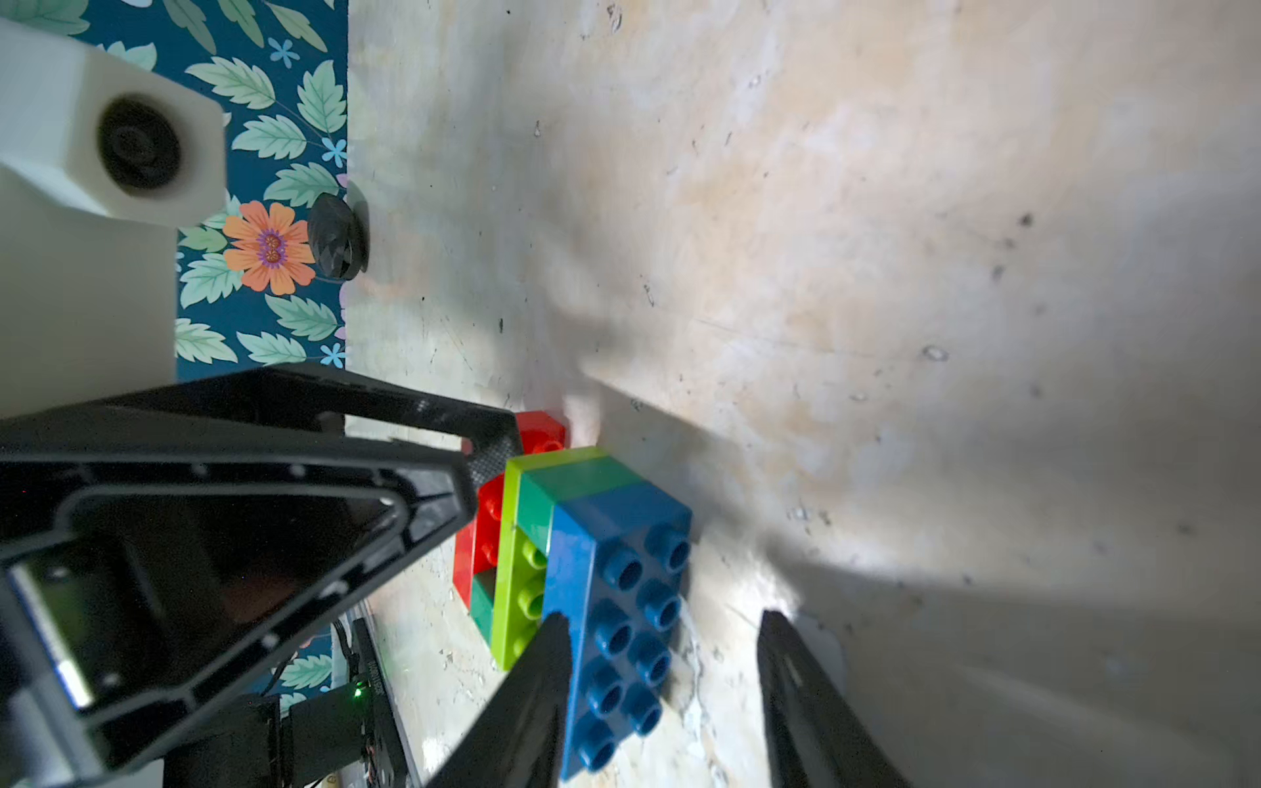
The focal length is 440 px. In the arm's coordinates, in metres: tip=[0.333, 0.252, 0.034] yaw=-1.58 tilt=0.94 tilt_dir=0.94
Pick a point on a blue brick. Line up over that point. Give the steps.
Blue brick: pixel (614, 613)
Where the gripper would land: (725, 601)
Offset right in the image ≈ -0.014 m
Offset up in the image ≈ 0.000 m
Image right, in the arm's axes = (cos(yaw), sin(yaw)) = (cos(-1.58), sin(-1.58)) = (-0.009, -1.000)
Image up, in the arm's axes = (-sin(yaw), cos(yaw)) = (1.000, -0.009)
Move = offset right × image right + offset up × image up = -0.014 × (-0.009, -1.000) + 0.000 × (1.000, -0.009) = (0.000, 0.014) m
Goal = tip + move = (0.333, 0.252) + (0.000, 0.014) = (0.333, 0.266) m
Length of the move = √(0.000² + 0.014²) = 0.014 m
Already lined up (within 0.02 m)? 0.014 < 0.02, so yes
